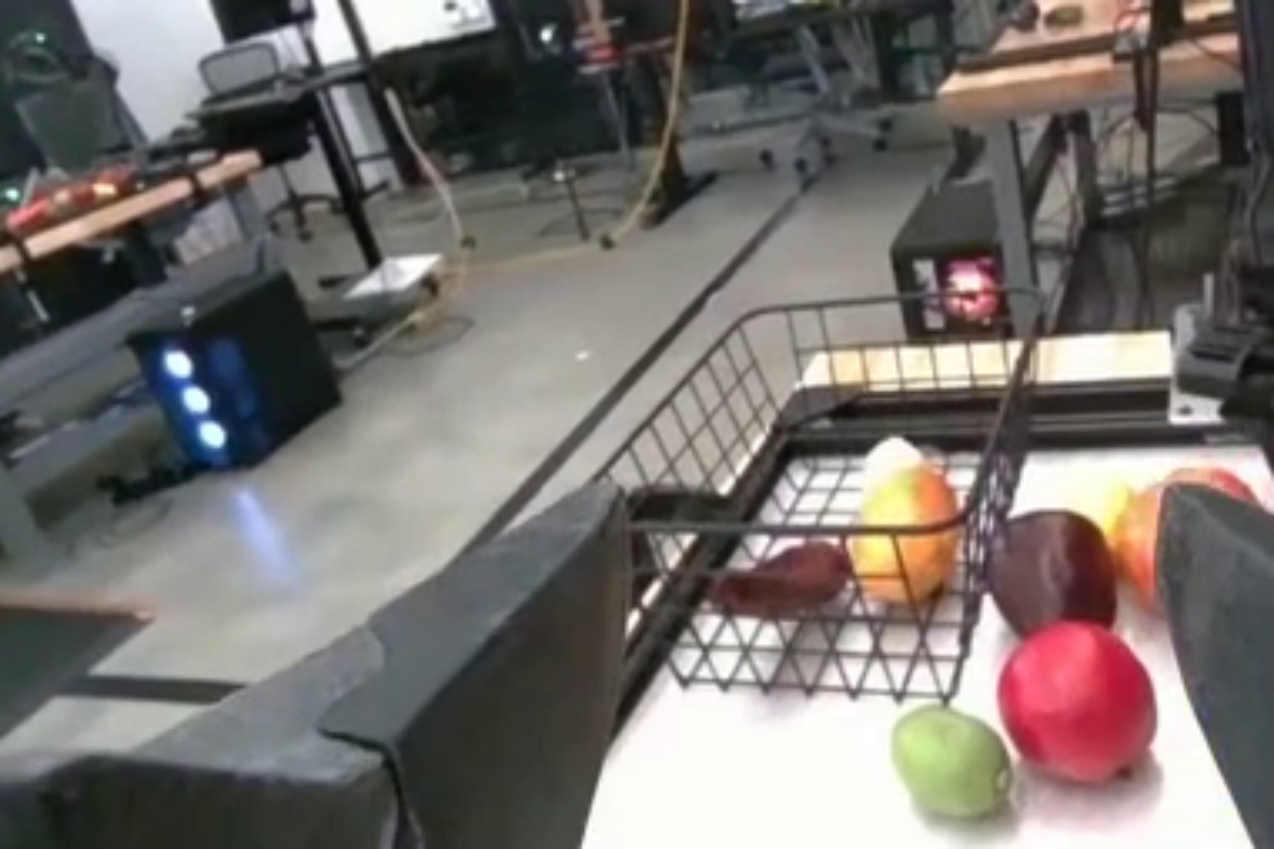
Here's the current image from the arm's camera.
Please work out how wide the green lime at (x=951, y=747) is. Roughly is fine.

5 cm.

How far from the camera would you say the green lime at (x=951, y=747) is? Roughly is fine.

47 cm.

